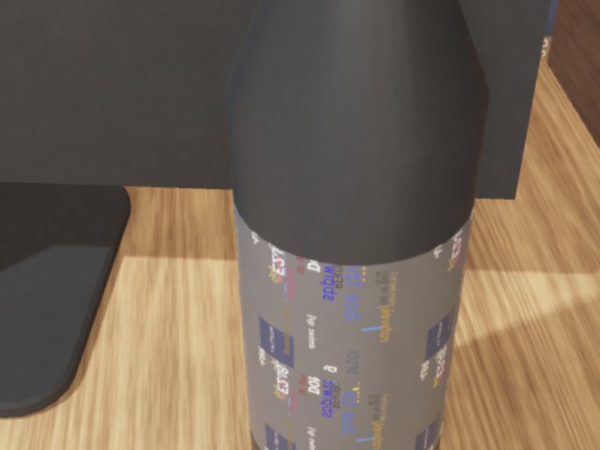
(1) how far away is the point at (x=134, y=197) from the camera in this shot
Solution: around 525 mm
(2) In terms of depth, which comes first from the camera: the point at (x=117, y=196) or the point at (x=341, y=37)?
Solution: the point at (x=341, y=37)
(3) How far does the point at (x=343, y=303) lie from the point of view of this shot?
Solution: around 265 mm
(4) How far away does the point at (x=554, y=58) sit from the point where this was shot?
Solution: around 2490 mm
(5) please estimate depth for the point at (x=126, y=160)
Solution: around 406 mm
